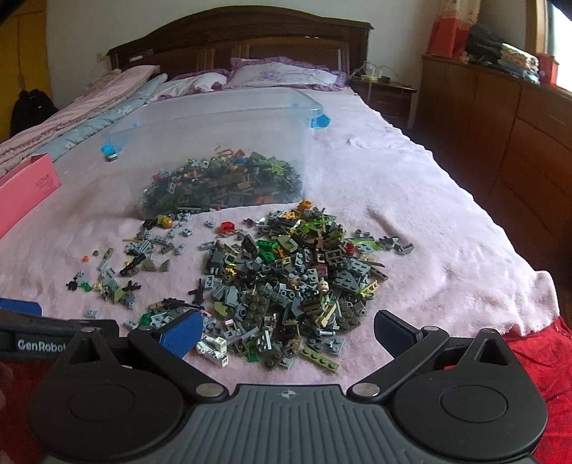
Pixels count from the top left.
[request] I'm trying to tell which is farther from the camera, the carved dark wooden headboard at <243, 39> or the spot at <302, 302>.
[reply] carved dark wooden headboard at <243, 39>
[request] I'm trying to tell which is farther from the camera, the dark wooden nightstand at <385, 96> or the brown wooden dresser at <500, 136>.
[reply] dark wooden nightstand
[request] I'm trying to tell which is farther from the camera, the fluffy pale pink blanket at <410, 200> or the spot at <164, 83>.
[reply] spot at <164, 83>
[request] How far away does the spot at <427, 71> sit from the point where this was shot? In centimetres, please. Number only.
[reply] 148.9
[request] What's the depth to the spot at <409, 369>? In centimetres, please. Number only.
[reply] 6.2
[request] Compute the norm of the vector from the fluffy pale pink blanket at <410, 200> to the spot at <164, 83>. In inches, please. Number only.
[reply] 73.1
